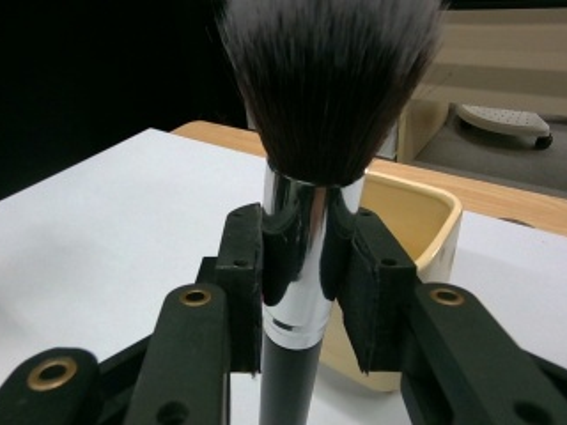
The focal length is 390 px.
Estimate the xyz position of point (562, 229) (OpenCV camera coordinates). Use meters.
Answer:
(0.265, 0.016, 0.376)

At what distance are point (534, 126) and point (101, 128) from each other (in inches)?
65.80

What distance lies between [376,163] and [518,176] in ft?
4.073

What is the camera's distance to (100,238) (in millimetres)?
404

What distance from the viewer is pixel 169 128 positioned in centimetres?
159.8

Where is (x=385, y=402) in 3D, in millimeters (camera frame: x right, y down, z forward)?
(62, 116, 236)

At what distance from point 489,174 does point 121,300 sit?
153.2cm

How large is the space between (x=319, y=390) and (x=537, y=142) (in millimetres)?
1768

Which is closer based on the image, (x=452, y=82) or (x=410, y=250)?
(x=410, y=250)

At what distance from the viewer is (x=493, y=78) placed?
123.0 centimetres

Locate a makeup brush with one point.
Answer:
(309,177)

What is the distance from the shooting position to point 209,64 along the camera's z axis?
1.498 metres

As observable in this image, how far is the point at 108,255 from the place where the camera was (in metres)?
0.378

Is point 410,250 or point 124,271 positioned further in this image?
point 124,271

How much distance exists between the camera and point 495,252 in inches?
13.19

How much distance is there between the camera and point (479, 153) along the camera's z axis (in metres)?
1.649

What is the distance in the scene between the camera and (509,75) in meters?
1.198

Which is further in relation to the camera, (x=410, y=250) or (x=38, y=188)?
(x=38, y=188)
